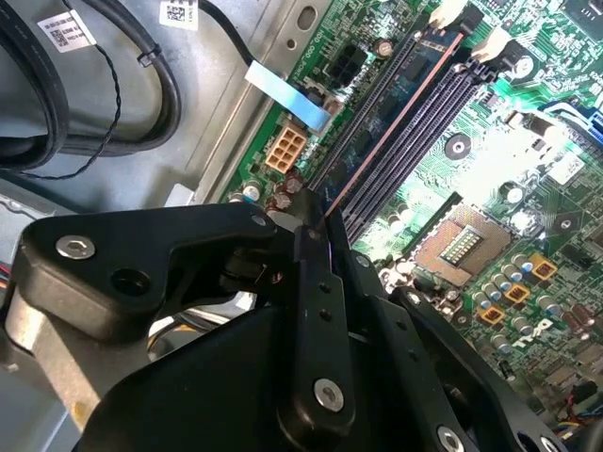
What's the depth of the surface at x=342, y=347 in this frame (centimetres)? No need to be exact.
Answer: about 8 centimetres
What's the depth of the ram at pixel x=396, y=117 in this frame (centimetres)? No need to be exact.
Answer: about 15 centimetres
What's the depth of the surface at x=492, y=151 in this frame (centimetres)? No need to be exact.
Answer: about 17 centimetres
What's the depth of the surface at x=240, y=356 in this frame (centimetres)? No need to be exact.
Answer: about 7 centimetres
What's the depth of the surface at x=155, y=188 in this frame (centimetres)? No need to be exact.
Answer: about 19 centimetres
